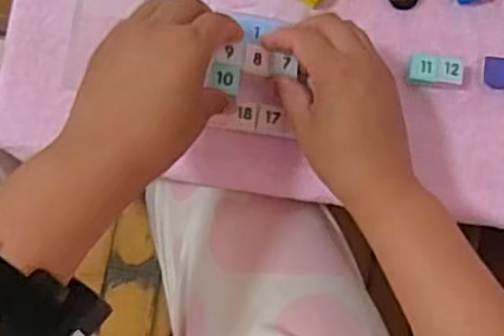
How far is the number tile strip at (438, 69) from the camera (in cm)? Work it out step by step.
Opposite edges: (407, 67), (464, 72)
True span ≈ 4.5 cm
Span in the image = √((464 - 407)² + (72 - 67)²) = 57 px
Focal length ≈ 700 px
Depth = focal length × true span / span in the image = 700 × 4.5 / 57 = 55.3 cm
